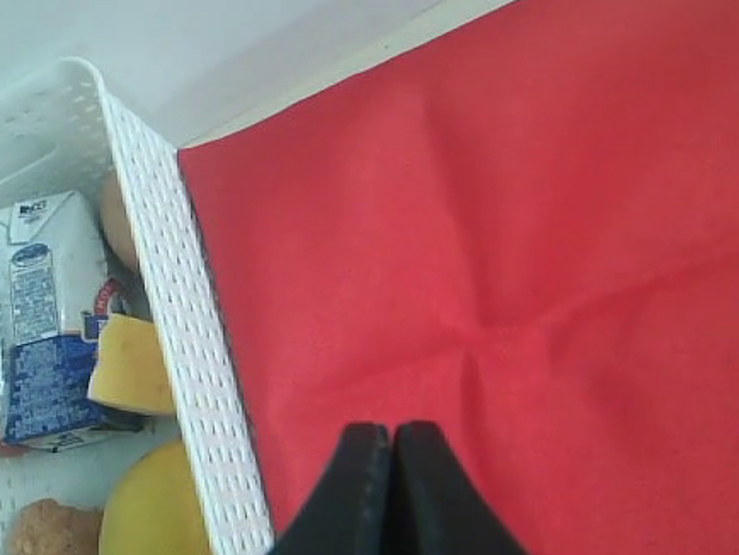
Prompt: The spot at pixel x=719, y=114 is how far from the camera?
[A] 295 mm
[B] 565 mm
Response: A

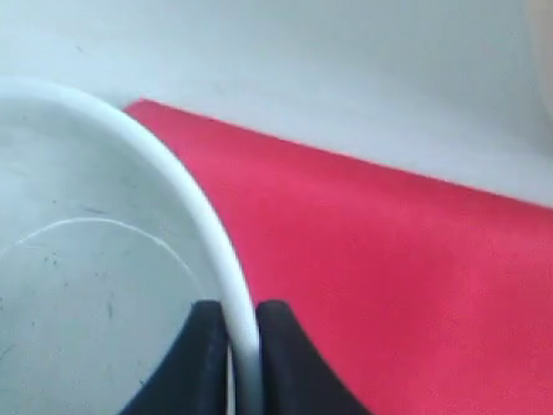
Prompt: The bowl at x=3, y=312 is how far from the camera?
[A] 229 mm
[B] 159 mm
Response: B

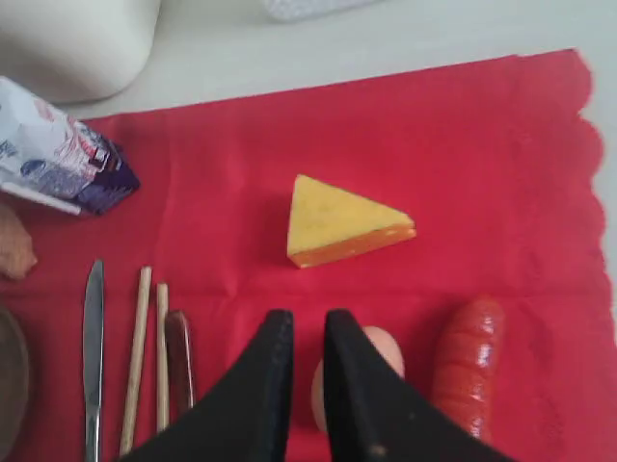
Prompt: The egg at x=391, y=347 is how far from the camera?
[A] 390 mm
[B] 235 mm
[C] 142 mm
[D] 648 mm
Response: B

